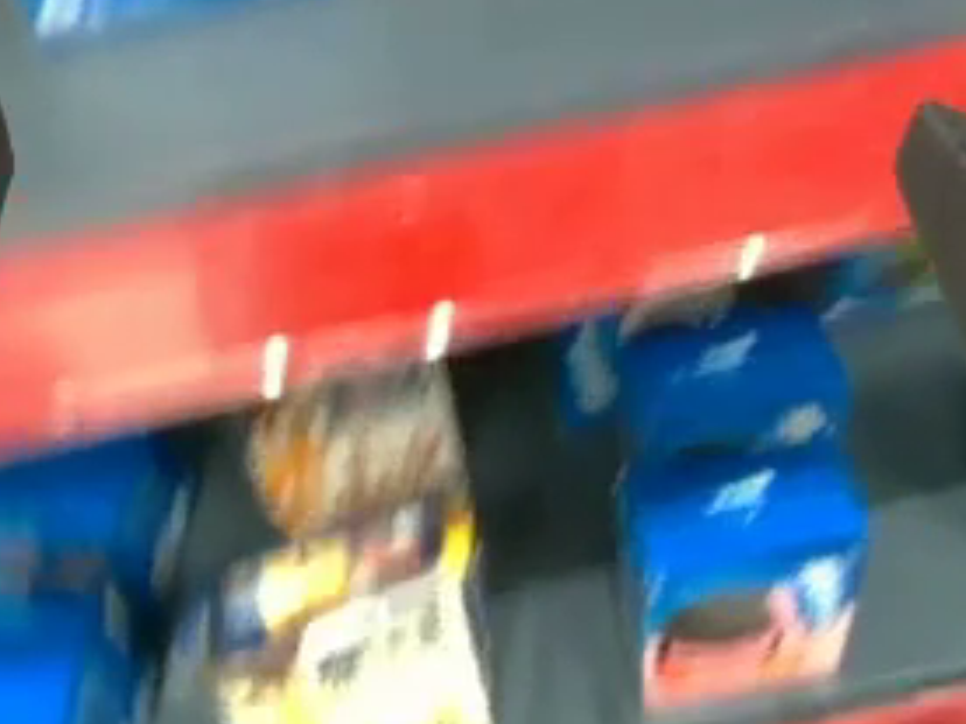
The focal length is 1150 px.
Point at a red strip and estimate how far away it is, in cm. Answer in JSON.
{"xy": [530, 225], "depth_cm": 25.1}
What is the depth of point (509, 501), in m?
0.611
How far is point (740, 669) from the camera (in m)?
0.512
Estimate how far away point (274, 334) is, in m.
0.256
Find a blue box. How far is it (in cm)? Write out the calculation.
Position in the image: (740, 522)
Edges: (632, 589), (861, 559)
Apparent span = sqrt((861 - 632)^2 + (589 - 559)^2) = 231 px
Actual span: about 9.3 cm
Distance = focal length * actual span / apparent span = 1150 * 9.3 / 231 = 46.3 cm
